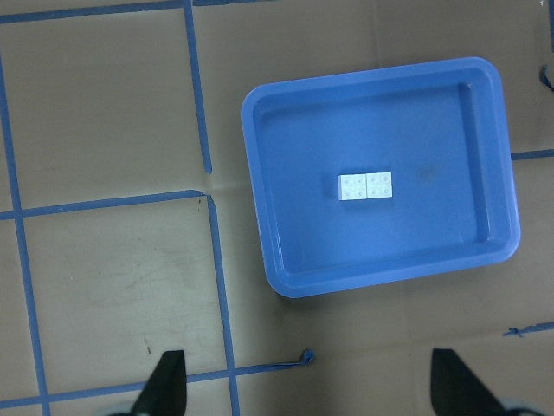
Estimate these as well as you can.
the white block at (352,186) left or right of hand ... Right.
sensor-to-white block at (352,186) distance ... 20.1 in.
